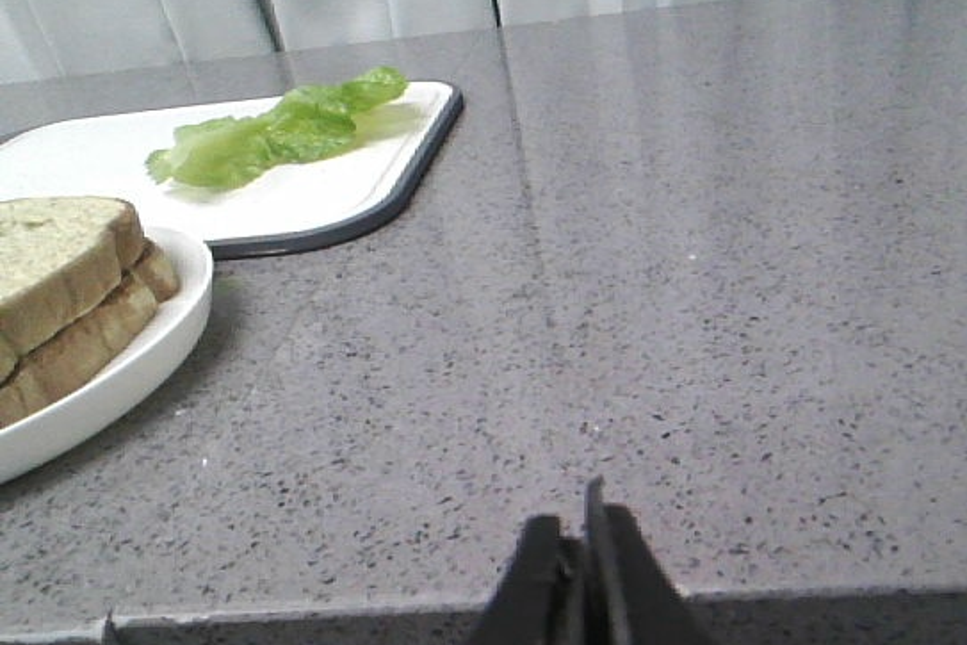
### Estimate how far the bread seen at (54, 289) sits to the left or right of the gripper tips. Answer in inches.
left 7 inches

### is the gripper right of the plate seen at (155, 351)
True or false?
true

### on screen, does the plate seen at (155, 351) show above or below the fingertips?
above

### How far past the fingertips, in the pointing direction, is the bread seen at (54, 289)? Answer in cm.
18 centimetres

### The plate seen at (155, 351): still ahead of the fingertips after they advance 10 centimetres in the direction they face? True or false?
true

